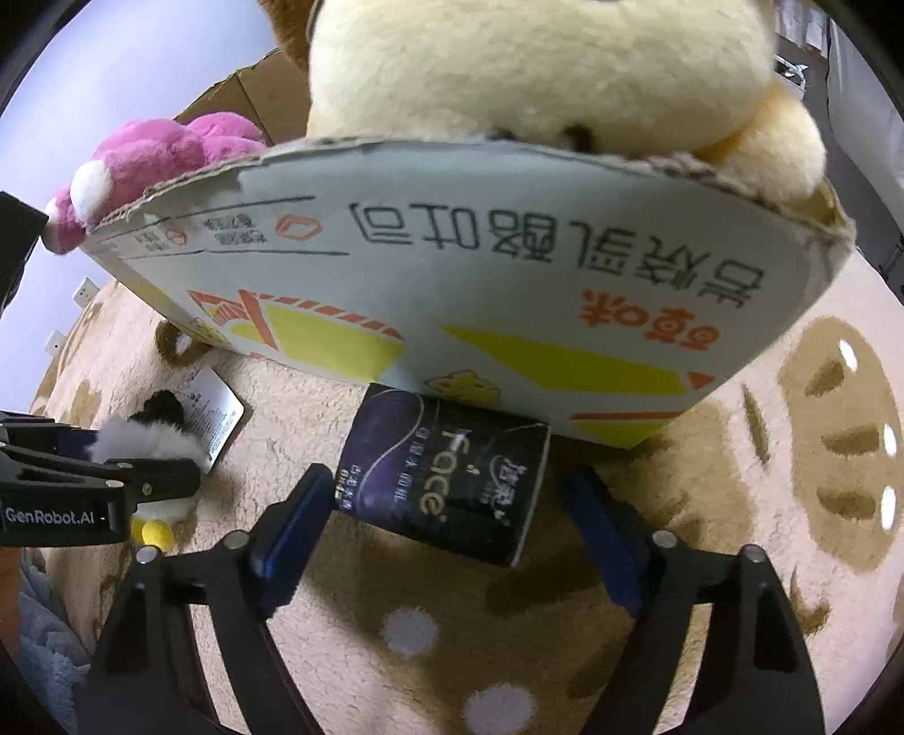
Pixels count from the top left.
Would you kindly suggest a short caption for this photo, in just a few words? Robot gripper beside a box of soft toys
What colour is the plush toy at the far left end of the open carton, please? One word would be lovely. Pink
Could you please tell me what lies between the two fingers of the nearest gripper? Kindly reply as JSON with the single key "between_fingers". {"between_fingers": "a dark rectangular pack with printed lettering"}
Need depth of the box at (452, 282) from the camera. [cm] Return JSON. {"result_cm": 5.5}
